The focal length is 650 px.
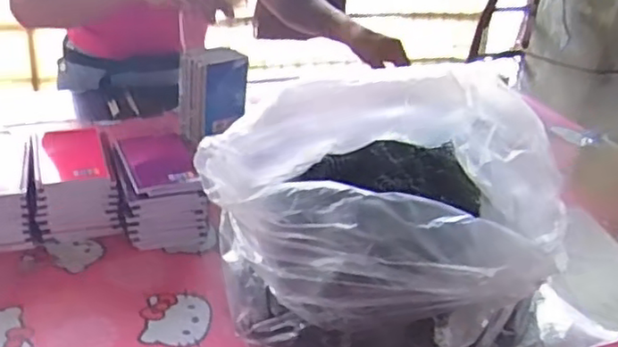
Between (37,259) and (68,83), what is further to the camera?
(68,83)

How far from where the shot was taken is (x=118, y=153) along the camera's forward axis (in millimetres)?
823

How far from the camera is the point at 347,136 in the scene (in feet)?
2.240

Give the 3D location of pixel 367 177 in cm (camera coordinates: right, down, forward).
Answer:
(5.9, 0.5, 67.1)

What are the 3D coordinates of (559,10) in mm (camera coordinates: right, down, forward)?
(878, -575, 2359)

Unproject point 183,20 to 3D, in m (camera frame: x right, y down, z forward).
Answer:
(-0.188, -0.229, 0.968)

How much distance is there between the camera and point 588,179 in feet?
3.624

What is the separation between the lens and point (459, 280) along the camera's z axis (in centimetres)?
56.1

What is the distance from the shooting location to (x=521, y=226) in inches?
26.83

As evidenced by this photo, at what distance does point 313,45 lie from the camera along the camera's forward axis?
1794 mm

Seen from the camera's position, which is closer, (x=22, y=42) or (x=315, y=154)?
(x=315, y=154)

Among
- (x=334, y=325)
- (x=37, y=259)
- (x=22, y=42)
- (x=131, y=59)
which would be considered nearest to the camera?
(x=334, y=325)

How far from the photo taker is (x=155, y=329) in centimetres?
66.0

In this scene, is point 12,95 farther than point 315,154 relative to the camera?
Yes

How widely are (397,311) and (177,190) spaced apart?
1.051 ft

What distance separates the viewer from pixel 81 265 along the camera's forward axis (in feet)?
2.410

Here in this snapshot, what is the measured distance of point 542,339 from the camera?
2.161ft

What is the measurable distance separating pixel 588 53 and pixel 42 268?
6.689 ft

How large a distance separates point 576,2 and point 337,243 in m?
2.017

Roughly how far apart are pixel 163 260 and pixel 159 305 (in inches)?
3.22

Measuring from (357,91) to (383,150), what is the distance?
0.220 ft

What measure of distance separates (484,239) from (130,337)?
35.4 cm

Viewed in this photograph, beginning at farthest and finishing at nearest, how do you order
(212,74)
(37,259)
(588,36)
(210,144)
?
(588,36), (212,74), (37,259), (210,144)
